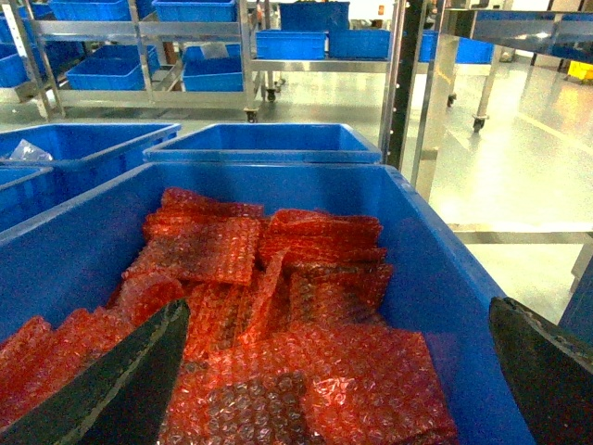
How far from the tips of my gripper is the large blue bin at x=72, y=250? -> Something like 32.6 cm.
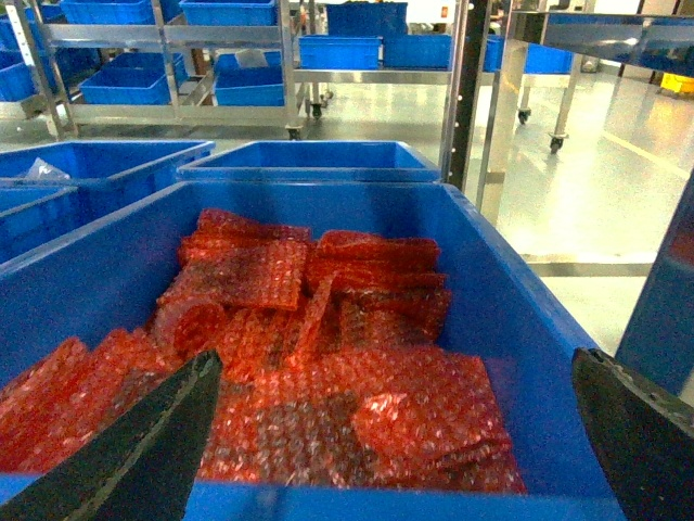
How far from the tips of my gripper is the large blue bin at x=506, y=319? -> Something like 21.2 cm.
